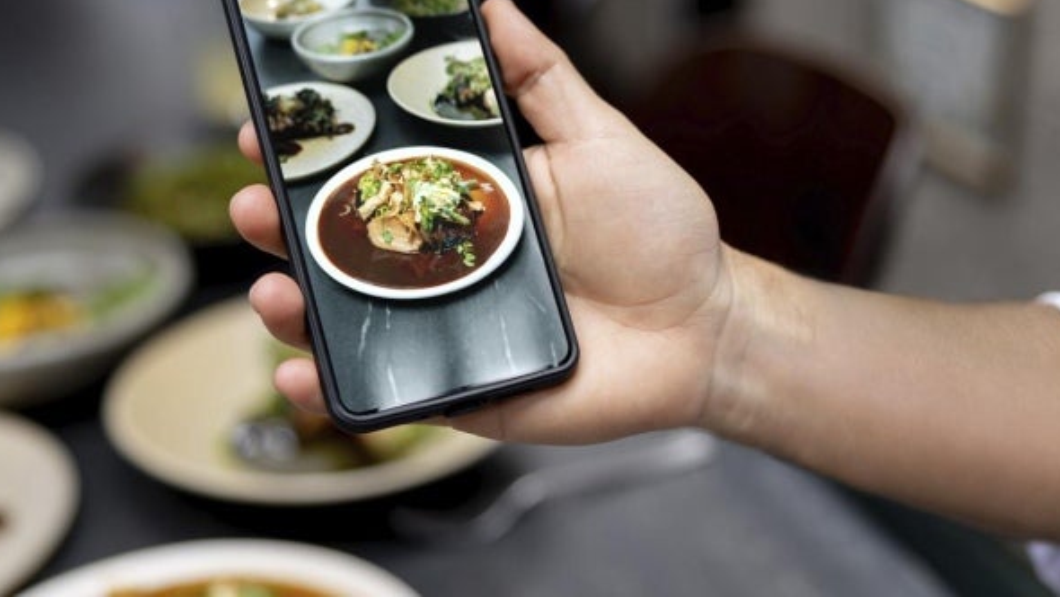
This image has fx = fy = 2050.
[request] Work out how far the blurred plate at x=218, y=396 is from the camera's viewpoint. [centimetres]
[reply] 137.6 cm
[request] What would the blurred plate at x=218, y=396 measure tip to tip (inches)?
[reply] 9.4 in
